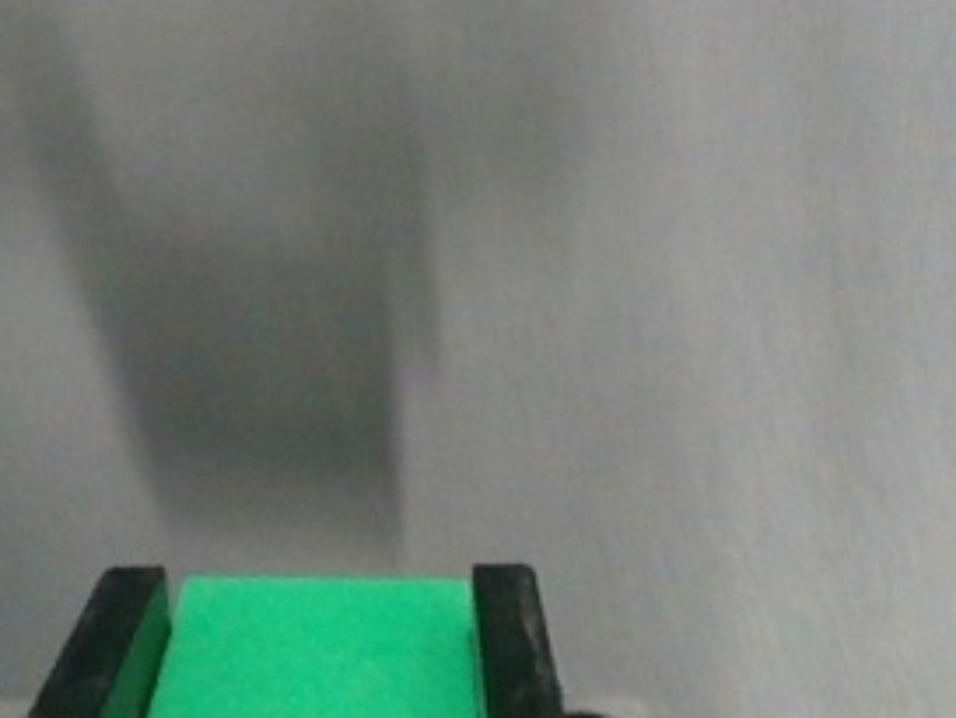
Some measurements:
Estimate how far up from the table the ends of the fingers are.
3.8 centimetres
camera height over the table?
18.1 centimetres
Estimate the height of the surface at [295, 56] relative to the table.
0.0 centimetres
